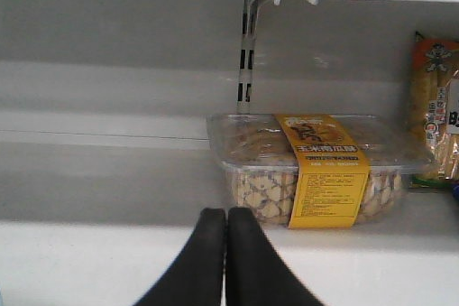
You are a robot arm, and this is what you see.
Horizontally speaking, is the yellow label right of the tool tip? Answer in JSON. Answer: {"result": true}
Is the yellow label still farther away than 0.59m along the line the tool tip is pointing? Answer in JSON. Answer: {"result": false}
